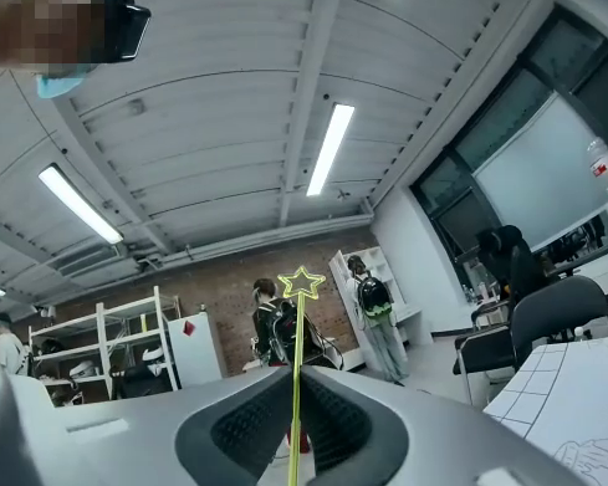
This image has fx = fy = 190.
| depth of the spot at pixel (422, 137) | 2.35 m |
| the spot at pixel (364, 221) distance from lens | 3.73 m |
| line length the spot at pixel (364, 221) to the spot at pixel (266, 226) | 1.93 m |
| lens-to-spot at pixel (210, 286) distance | 2.82 m |
| camera-to-spot at pixel (266, 226) distance | 3.48 m |
| which farther the spot at pixel (226, 331) or the spot at pixel (214, 260) | the spot at pixel (214, 260) |
